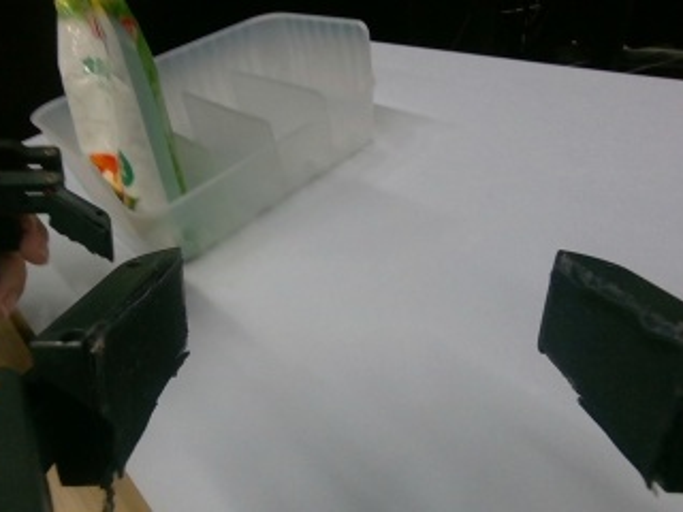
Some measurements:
Query: Locate the bag and estimate the distance from the camera (cm).
Result: (116,109), 26.9 cm
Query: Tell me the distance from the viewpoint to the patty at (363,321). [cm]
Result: I can't tell, because I don't see any patty.
Query: How far away does the bin wall at (293,97) sit from the point where this was shot in cm?
Result: I'd estimate 36.4 cm.
